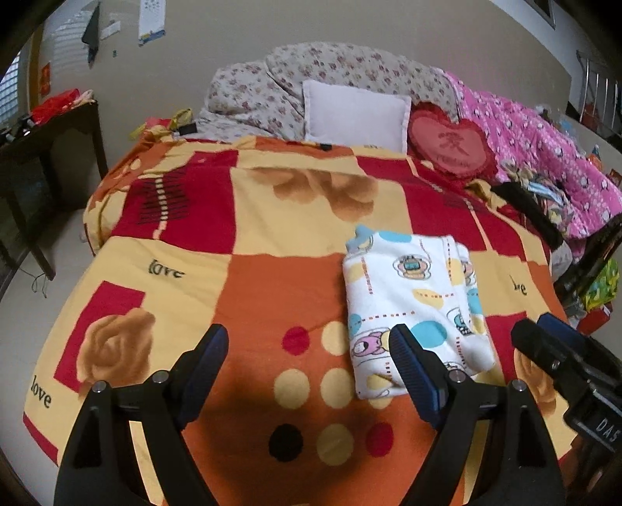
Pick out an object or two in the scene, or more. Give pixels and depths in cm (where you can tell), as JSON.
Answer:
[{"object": "small white garment", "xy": [416, 299], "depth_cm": 17.7}, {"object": "dark table", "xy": [42, 155]}, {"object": "white pillow", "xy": [356, 113], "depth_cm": 69.0}, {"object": "red heart cushion", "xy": [451, 143], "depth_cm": 70.2}, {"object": "pink quilt", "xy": [544, 155]}, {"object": "bed blanket", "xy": [271, 217], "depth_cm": 30.8}]

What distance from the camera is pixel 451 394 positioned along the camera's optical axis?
0.064 meters

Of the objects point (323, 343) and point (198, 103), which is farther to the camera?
point (198, 103)

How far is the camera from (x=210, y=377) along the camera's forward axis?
0.280ft

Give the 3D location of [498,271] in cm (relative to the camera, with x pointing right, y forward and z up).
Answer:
(28.4, 27.4, -1.4)

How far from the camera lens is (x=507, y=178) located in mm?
687

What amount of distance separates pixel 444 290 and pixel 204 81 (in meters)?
1.376

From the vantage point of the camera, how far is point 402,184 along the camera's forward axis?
12.98 inches

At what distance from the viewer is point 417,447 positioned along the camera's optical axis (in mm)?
144

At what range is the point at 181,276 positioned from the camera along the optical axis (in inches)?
9.96

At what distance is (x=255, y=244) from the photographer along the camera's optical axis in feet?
0.987

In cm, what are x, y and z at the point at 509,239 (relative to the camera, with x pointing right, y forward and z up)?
(35.2, 30.8, 4.0)

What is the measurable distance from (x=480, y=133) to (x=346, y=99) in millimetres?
604

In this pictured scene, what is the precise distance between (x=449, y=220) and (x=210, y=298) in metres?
0.342

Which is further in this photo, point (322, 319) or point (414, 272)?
point (322, 319)

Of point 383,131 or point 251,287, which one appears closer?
point 251,287

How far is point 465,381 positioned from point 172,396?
104 mm

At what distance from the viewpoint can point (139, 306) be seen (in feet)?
0.717
